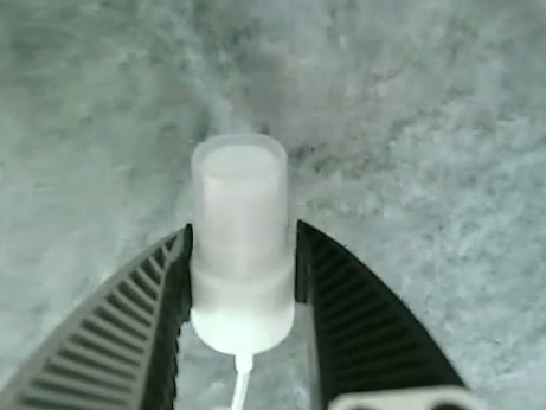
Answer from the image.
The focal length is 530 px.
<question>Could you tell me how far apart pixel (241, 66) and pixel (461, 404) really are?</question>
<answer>3.3 inches.</answer>
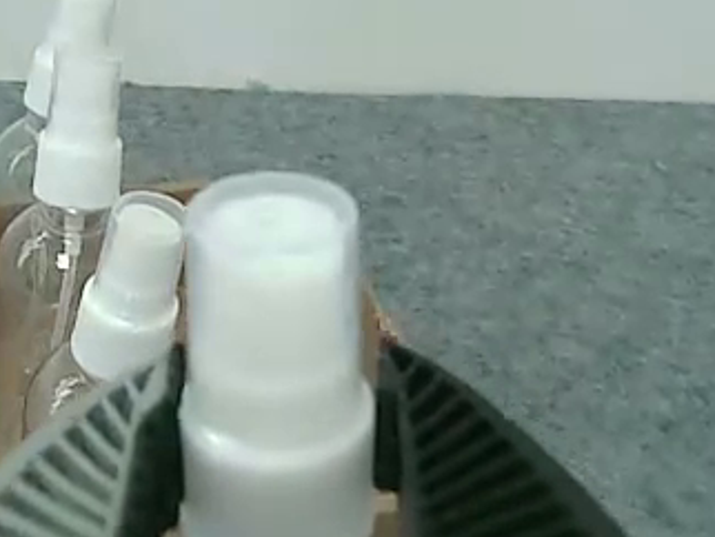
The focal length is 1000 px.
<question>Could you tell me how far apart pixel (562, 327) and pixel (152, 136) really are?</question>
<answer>10.0 inches.</answer>
